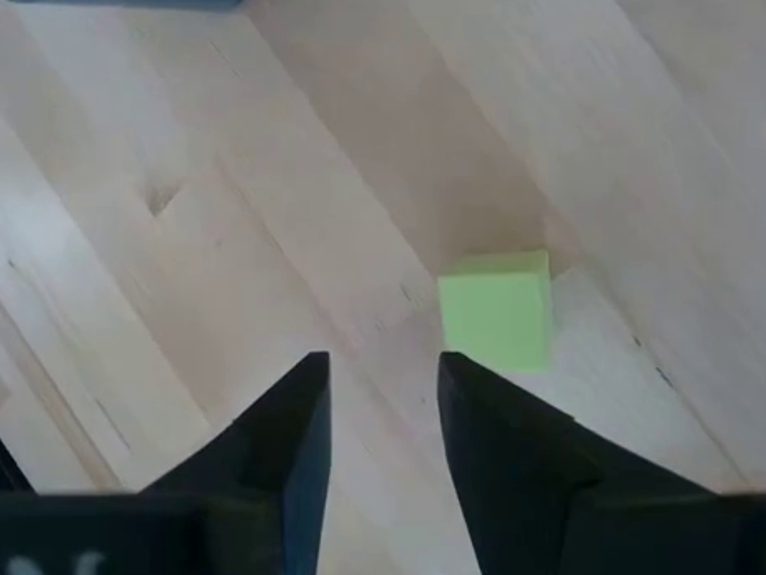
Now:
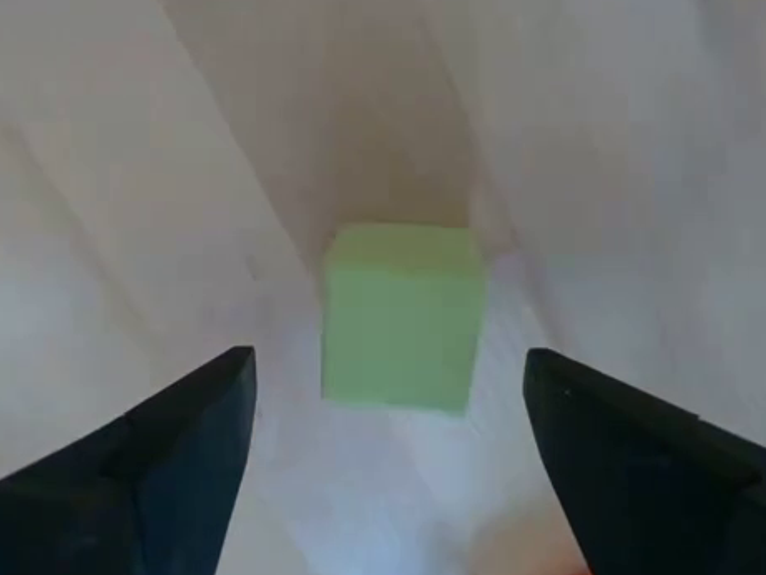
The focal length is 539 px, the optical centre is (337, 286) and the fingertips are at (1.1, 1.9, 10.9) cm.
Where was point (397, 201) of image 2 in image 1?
[494, 238]
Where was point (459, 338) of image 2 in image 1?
[538, 319]
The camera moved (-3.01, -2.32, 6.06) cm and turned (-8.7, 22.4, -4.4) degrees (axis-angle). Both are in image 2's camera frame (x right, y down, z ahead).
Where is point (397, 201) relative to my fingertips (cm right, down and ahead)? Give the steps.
Match in image 1: (494, 238)
Lens distortion: small
Without the rotation = (494, 238) rotated by (8.7, -22.4, 4.4) degrees = (286, 160)
Parallax in x = 286 - 397 = -111 px
Pixels from centre = 286 - 337 = -51 px
Depth = (focal length * move right - pixels from centre * move ahead) / parallax = (539 * (-3.01) - (-51) * 6.06) / (-111) = (-1622.39 - (-309.06)) / (-111) = -1313.33 / (-111) = 11.8 cm
Right of the camera = (x - centre x) * depth / focal length = (397 - 337) * 11.8 / 539 = 1.3 cm
Down from the camera = (y - centre y) * depth / focal length = (201 - 286) * 11.8 / 539 = -1.9 cm
Offset = (right, down, depth) - fingertips = (1.3, -1.9, 11.8) - (1.1, 1.9, 10.9) = (0.2, -3.8, 0.9) cm
Between the fingers? no
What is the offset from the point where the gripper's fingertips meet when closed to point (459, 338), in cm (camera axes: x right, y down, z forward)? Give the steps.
Match in image 1: (538, 319)
Lens distortion: small
Without the rotation = (538, 319) rotated by (8.7, -22.4, 4.4) degrees = (319, 243)
Parallax in x = 319 - 459 = -140 px
Pixels from centre = 319 - 337 = -18 px
Depth = (focal length * move right - pixels from centre * move ahead) / parallax = (539 * (-3.01) - (-18) * 6.06) / (-140) = (-1622.39 - (-109.08)) / (-140) = -1513.31 / (-140) = 10.8 cm
Right of the camera = (x - centre x) * depth / focal length = (459 - 337) * 10.8 / 539 = 2.4 cm
Down from the camera = (y - centre y) * depth / focal length = (338 - 286) * 10.8 / 539 = 1.0 cm
Offset = (right, down, depth) - fingertips = (2.4, 1.0, 10.8) - (1.1, 1.9, 10.9) = (1.3, -0.9, -0.1) cm
Between the fingers? yes
